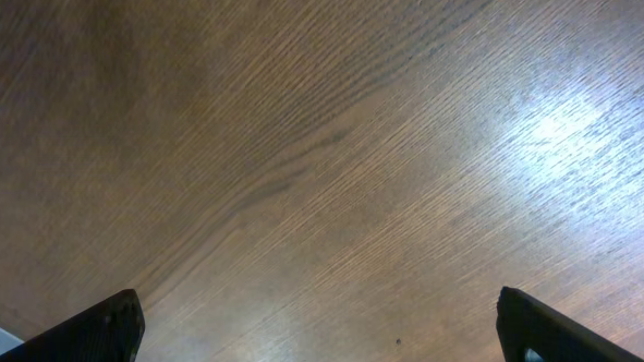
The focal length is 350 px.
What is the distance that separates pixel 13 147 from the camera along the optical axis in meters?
0.23

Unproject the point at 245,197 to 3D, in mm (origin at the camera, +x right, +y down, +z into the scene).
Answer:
(-54, 12, 248)

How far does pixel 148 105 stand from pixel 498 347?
0.33 metres

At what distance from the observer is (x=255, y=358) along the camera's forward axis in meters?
0.31

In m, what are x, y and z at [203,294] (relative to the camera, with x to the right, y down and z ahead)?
(-0.097, 0.093, 0.285)

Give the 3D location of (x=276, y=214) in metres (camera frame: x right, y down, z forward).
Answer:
(-0.033, 0.024, 0.253)

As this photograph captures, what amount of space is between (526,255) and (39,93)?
35.4cm

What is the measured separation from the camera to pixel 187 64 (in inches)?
8.32

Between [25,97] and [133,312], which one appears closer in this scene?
[133,312]

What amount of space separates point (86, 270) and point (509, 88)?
1.097ft

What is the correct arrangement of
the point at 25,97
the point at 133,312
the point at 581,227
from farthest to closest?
the point at 581,227, the point at 25,97, the point at 133,312

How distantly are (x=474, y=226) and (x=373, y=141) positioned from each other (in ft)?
0.32

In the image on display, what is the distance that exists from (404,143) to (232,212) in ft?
0.42

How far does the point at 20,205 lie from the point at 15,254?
0.05m

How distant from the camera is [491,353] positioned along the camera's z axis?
1.007ft

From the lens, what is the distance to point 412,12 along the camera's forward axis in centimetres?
19.8

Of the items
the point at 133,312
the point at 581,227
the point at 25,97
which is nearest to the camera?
the point at 133,312

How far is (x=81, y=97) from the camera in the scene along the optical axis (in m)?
0.22

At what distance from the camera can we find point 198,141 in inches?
9.10

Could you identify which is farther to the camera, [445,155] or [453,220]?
[453,220]

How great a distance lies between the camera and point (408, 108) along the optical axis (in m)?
0.22

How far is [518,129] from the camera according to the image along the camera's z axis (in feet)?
0.74
